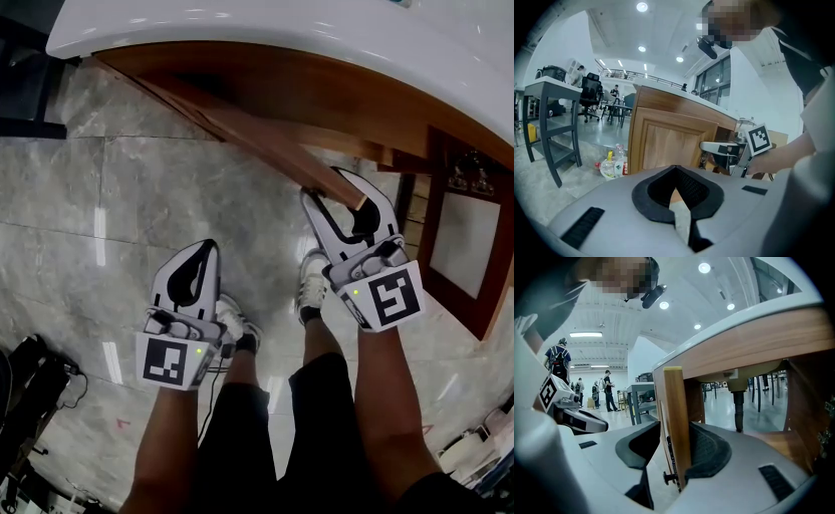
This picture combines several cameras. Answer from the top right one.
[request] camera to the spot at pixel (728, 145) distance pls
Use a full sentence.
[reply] The spot at pixel (728, 145) appears at a camera distance of 16.4 cm.
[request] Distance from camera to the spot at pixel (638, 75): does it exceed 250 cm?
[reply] Yes
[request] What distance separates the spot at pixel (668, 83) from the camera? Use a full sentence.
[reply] Seen from the camera, the spot at pixel (668, 83) lies at a depth of 564.6 cm.
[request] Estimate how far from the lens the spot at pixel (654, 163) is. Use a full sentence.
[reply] The estimated depth of the spot at pixel (654, 163) from the camera is 28.7 cm.
